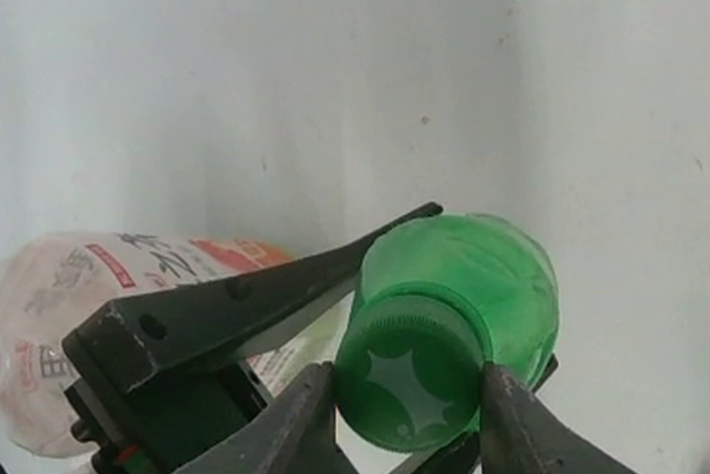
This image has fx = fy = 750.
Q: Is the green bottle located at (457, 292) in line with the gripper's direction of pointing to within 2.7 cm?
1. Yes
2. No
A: 1
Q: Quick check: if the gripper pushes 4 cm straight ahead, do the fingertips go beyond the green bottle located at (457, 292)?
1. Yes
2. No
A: 1
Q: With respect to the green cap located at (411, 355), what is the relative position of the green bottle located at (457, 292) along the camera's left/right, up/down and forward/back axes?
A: 1.0 cm to the right, 1.3 cm up, 2.4 cm forward.
